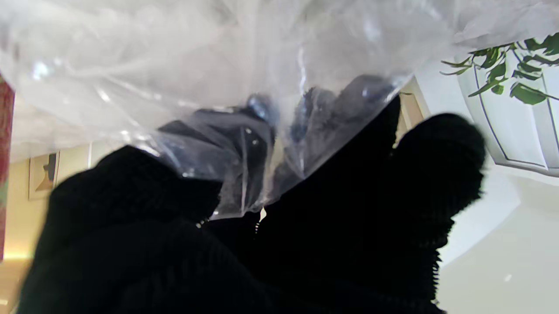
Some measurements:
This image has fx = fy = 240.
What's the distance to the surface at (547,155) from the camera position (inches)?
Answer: 11.5 in.
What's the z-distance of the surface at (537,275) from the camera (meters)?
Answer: 0.239 m.
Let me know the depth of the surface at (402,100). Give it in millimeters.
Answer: 318 mm.
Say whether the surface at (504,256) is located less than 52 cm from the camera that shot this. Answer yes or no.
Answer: Yes.
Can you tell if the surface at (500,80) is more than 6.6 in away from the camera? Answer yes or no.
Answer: Yes.
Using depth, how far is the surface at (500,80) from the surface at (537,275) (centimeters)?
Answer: 24.4 cm.
